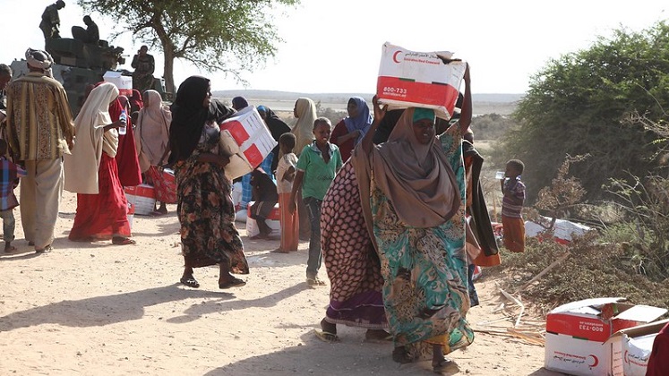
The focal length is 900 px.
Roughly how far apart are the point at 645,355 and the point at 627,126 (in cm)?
1183

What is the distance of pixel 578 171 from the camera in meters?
17.0

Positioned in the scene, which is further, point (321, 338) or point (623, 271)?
point (623, 271)

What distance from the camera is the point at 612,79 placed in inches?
687

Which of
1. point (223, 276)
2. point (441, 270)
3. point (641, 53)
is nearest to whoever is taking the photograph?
point (441, 270)

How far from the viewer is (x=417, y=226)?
551cm

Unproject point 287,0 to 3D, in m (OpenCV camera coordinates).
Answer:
(-1.71, -6.76, 32.53)

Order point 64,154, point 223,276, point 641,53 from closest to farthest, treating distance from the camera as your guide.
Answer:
point 223,276, point 64,154, point 641,53

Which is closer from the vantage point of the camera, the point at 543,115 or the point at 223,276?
the point at 223,276

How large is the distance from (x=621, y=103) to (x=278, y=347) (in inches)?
479

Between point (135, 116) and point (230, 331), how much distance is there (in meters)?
8.20

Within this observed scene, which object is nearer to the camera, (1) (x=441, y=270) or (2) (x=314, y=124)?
(1) (x=441, y=270)

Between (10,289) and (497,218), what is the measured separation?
7872 millimetres

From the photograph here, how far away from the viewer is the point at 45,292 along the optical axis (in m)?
7.38

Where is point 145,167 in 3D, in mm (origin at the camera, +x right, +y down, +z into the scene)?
(-2745, -293, 13117)

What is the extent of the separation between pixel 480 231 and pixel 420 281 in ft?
4.17

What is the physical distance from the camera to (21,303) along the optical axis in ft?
22.7

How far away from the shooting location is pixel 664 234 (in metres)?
8.48

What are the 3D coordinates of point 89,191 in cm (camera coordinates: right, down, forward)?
(-269, 3, 990)

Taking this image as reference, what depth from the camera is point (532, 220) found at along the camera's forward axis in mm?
11516

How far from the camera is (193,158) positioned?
7625 millimetres

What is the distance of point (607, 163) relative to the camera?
1659 cm

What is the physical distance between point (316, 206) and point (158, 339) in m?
2.95
